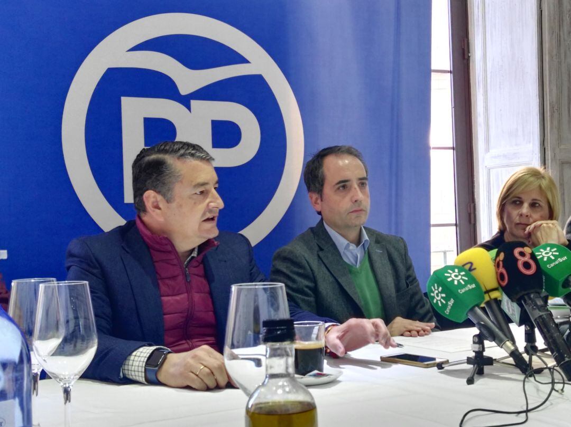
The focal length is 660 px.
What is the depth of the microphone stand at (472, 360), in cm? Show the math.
Edge pixels: (437, 369), (481, 334)
Real size across the line of sight ~ 11.7 cm
Size in the image = sqrt((481 - 437)**2 + (369 - 334)**2) = 56 px
Distance from the camera = focal length * real size / size in the image = 660 * 11.7 / 56 = 137.9 cm
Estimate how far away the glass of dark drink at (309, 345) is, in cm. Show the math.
Edge pixels: (306, 321), (306, 374)
Real size across the line of sight ~ 10.5 cm
Size in the image = 374 - 321 = 53 px
Distance from the camera = focal length * real size / size in the image = 660 * 10.5 / 53 = 130.8 cm
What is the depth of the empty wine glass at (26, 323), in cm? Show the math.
Edge pixels: (52, 277), (33, 397)
Real size across the line of sight ~ 22.2 cm
Size in the image = sqrt((52 - 33)**2 + (397 - 277)**2) = 121 px
Distance from the camera = focal length * real size / size in the image = 660 * 22.2 / 121 = 121.1 cm
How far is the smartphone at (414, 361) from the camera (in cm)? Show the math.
Edge pixels: (381, 356), (442, 364)
Real size across the line of sight ~ 14.1 cm
Size in the image = sqrt((442 - 381)**2 + (364 - 356)**2) = 62 px
Distance from the camera = focal length * real size / size in the image = 660 * 14.1 / 62 = 150.1 cm
